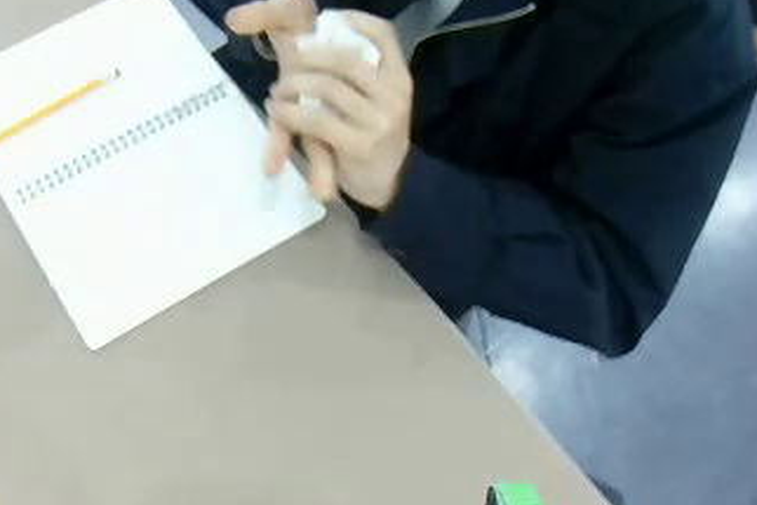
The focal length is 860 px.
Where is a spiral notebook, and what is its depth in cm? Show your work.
Pixel: (137, 193)
Endpoints: (16, 219), (238, 92)
Apparent size = √((238 − 16)² + (219 − 92)²) = 256 px
Physical size ≈ 20.8 cm
Depth = focal length × physical size ÷ apparent size = 860 × 20.8 ÷ 256 = 69.9 cm
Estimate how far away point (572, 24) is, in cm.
58.1
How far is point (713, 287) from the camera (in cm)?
172.4
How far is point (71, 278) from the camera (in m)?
0.625
